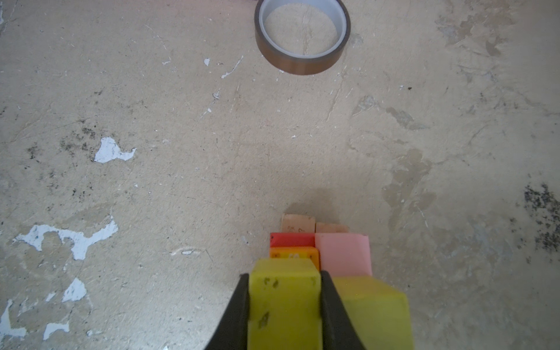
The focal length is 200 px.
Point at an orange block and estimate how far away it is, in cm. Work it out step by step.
Position in the image: (295, 253)
Edges: (273, 247), (319, 260)
Size in pixels = sqrt((319 - 273)^2 + (260 - 247)^2) = 48 px
True size: about 2.8 cm
Depth = focal length * true size / size in pixels = 200 * 2.8 / 48 = 11.7 cm
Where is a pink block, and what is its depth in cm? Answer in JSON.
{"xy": [343, 253], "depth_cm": 11.4}
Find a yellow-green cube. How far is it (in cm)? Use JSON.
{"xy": [285, 305], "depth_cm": 7.8}
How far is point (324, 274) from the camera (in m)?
0.09
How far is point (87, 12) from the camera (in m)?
0.19
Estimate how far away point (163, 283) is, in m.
0.14
